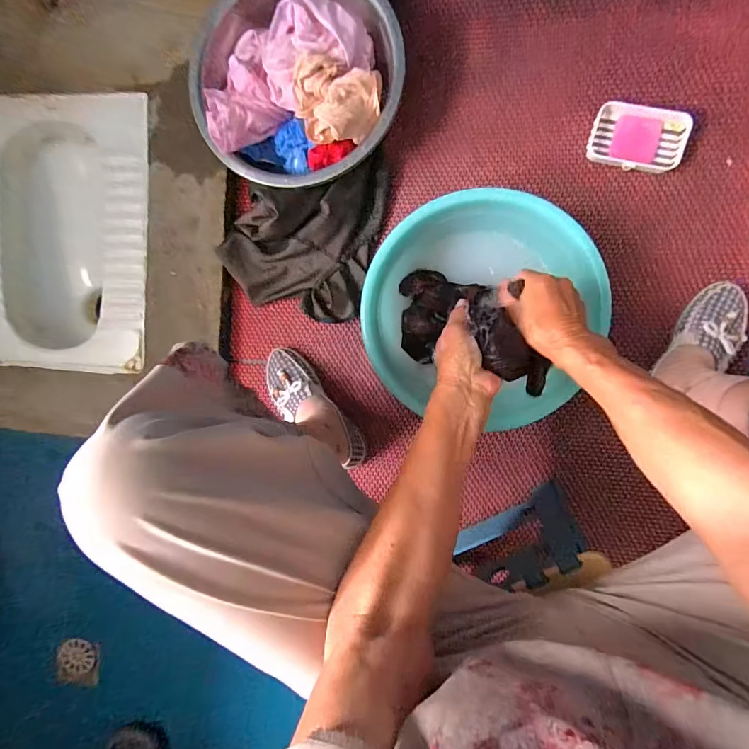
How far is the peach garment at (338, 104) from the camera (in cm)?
58.2
